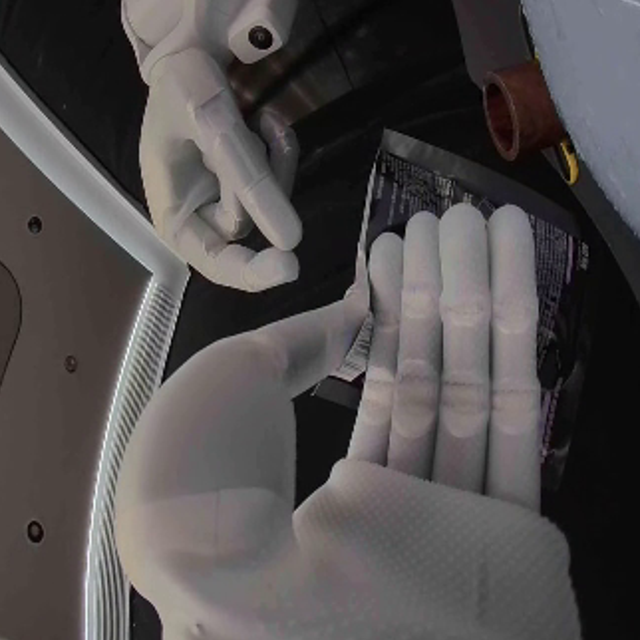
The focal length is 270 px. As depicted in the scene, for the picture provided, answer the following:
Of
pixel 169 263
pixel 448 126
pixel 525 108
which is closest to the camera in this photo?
pixel 525 108

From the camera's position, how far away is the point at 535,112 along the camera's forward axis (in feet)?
0.614

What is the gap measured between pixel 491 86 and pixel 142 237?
1.665 metres

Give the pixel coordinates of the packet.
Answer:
(555,305)

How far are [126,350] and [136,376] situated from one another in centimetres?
11.9

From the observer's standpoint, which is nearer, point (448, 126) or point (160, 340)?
point (448, 126)

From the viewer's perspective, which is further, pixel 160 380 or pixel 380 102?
pixel 160 380

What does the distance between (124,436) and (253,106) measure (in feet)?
4.398

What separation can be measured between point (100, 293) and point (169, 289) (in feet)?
1.421

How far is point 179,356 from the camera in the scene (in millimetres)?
1299

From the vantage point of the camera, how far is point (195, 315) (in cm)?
134.4

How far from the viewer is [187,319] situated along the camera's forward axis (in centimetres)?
138.8

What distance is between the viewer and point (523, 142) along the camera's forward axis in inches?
8.08

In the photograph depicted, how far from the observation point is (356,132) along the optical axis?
101.1 cm

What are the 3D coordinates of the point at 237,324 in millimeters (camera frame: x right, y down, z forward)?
(-339, 15, 1075)

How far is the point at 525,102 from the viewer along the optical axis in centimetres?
18.7

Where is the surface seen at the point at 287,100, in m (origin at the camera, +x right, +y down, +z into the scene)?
(-0.140, -0.725, 0.972)

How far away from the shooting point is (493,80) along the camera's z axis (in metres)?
0.204
